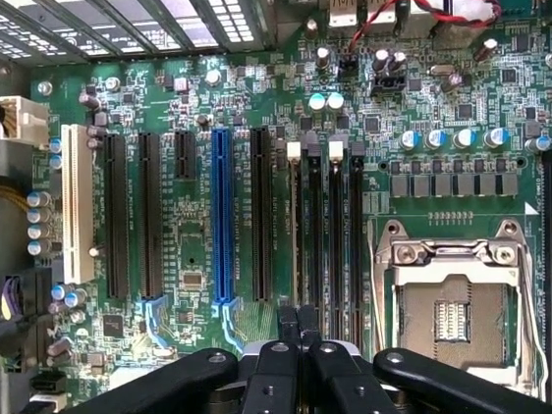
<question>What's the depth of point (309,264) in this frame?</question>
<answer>About 20.1 centimeters from the camera.</answer>
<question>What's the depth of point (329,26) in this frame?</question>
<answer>About 18.7 centimeters from the camera.</answer>
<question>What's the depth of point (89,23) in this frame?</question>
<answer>About 17.2 centimeters from the camera.</answer>
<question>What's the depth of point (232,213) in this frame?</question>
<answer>About 20.5 centimeters from the camera.</answer>
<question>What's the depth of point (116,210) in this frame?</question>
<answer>About 21.0 centimeters from the camera.</answer>
